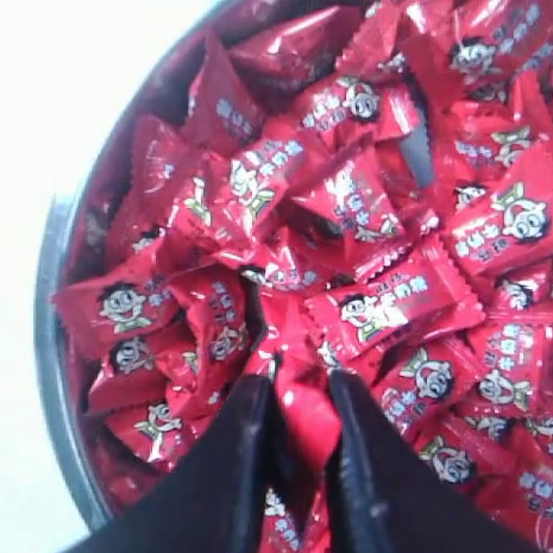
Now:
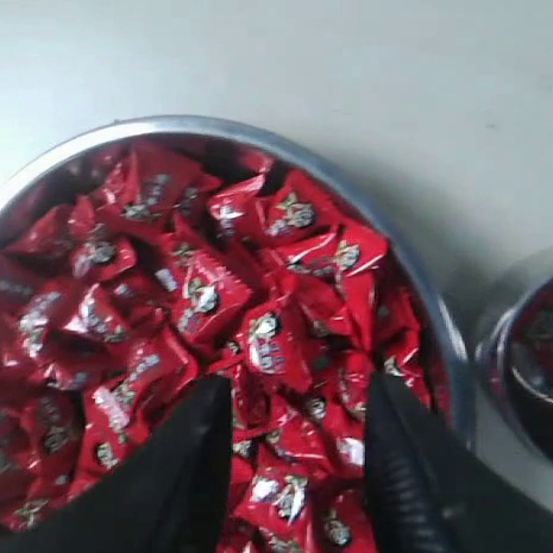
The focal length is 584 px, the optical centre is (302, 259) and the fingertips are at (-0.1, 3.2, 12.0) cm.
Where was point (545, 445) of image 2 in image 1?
out of view
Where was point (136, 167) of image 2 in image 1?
out of view
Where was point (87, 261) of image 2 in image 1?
[340, 108]
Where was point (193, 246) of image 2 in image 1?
[532, 136]
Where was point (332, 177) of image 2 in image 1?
out of view
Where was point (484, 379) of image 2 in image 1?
out of view
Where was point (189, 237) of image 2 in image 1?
[535, 120]
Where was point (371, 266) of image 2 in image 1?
out of view
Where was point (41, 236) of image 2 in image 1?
[289, 47]
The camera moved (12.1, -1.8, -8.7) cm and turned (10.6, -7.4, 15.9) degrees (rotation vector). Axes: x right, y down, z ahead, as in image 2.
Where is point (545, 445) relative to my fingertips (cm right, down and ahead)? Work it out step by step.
In image 1: out of view, so can't triangulate
Depth by eye ≈ 17.5 cm
Right of the camera = (x - centre x) * depth / focal length = (545 - 302) * 17.5 / 584 = 7.3 cm
Down from the camera = (y - centre y) * depth / focal length = (445 - 259) * 17.5 / 584 = 5.6 cm
From the fingertips = (right, down, depth) - fingertips = (7.3, 5.6, 17.5) - (-0.1, 3.2, 12.0) = (7.4, 2.4, 5.5) cm
If I closed now, would that point be between the fingertips? no
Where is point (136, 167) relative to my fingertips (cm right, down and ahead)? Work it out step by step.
In image 1: out of view, so can't triangulate
Depth by eye ≈ 23.7 cm
Right of the camera = (x - centre x) * depth / focal length = (136 - 302) * 23.7 / 584 = -6.7 cm
Down from the camera = (y - centre y) * depth / focal length = (167 - 259) * 23.7 / 584 = -3.7 cm
From the fingertips = (right, down, depth) - fingertips = (-6.7, -3.7, 23.7) - (-0.1, 3.2, 12.0) = (-6.6, -6.9, 11.7) cm
If I closed now, would that point be between the fingertips? no
